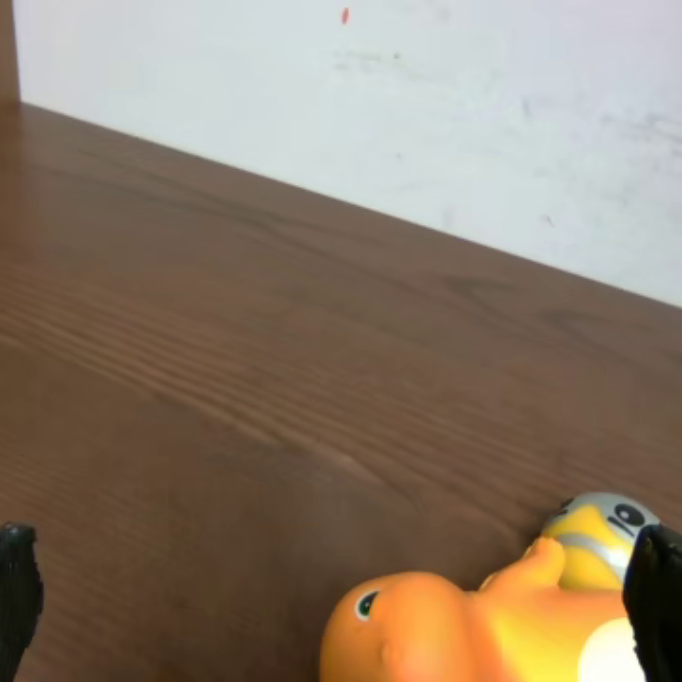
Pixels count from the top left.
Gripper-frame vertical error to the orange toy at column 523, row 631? down 10.9 centimeters
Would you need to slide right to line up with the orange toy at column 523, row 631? yes
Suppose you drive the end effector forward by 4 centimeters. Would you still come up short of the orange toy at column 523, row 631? yes
